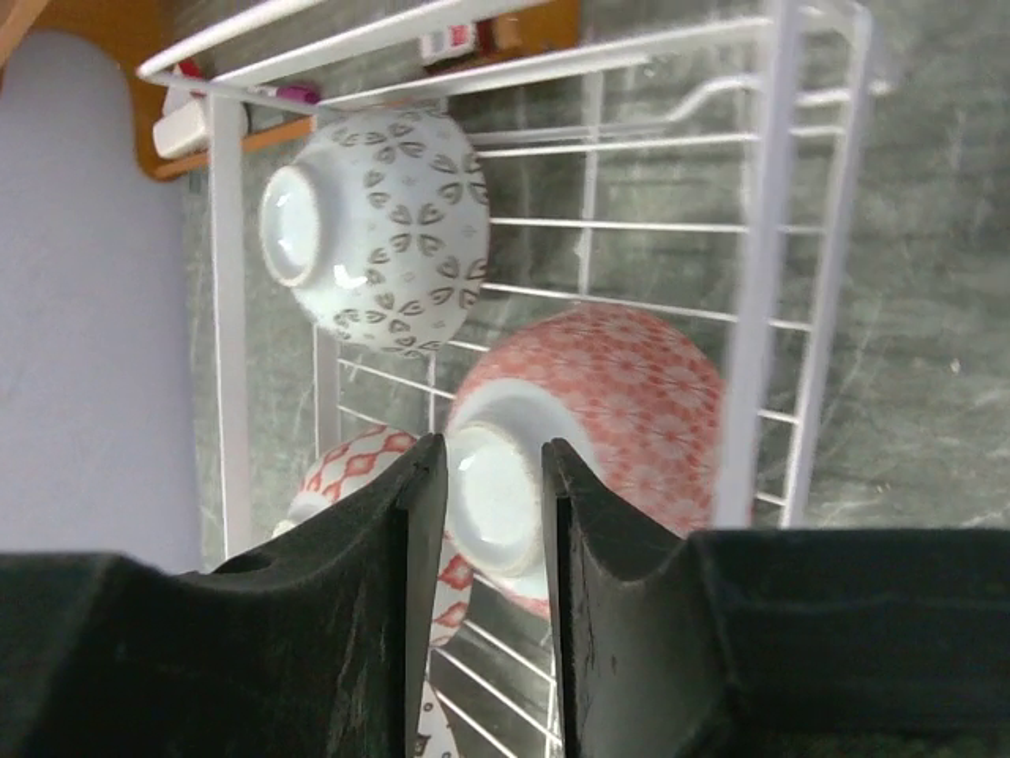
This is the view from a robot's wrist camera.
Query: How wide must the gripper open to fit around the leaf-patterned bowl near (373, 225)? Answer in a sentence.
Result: I'd put it at 10.1 centimetres.
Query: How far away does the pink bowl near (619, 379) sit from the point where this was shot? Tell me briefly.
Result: Looks like 18.1 centimetres.
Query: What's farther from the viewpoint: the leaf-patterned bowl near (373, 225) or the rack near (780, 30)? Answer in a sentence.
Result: My answer is the leaf-patterned bowl.
